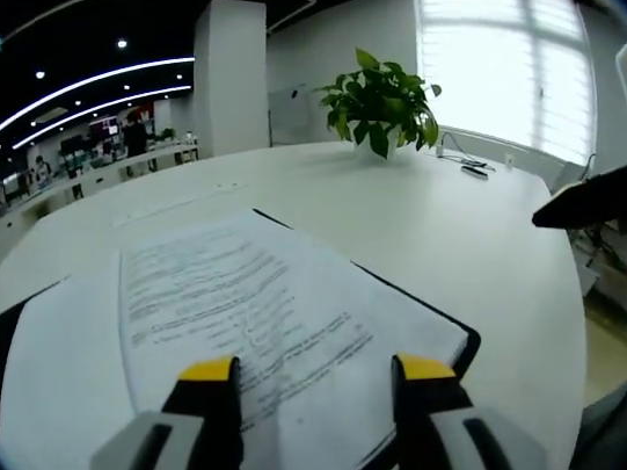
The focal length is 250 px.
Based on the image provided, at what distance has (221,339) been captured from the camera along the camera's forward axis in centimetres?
12.8

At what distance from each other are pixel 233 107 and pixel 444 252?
9.299 ft

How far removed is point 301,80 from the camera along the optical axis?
3.01 m

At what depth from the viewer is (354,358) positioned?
116 mm

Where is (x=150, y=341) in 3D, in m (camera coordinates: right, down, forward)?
(-0.106, 0.067, 0.120)

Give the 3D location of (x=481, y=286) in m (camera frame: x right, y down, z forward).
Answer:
(0.154, 0.045, 0.181)

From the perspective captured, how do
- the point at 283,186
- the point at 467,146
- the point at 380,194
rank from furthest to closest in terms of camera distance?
the point at 467,146
the point at 283,186
the point at 380,194

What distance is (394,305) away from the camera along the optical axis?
152 mm

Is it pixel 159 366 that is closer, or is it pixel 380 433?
pixel 380 433

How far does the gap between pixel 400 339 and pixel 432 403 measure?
6.9 cm

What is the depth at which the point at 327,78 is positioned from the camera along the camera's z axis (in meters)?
2.69

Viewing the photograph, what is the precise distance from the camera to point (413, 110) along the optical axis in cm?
59.5

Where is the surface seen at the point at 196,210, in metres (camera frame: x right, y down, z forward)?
(-0.189, -0.041, 0.361)

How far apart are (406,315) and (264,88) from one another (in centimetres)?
312.1

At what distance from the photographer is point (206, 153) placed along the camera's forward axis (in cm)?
259.3

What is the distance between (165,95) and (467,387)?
773.8 cm

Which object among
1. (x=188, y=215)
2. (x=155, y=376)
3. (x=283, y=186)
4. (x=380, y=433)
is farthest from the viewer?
(x=283, y=186)

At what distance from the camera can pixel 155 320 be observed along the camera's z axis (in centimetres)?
13.7

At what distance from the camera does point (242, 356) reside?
0.12m

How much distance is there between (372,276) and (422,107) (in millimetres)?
651

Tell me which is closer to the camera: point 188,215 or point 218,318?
point 218,318

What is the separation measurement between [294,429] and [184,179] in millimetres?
672

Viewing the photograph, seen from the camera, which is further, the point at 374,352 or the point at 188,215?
the point at 188,215
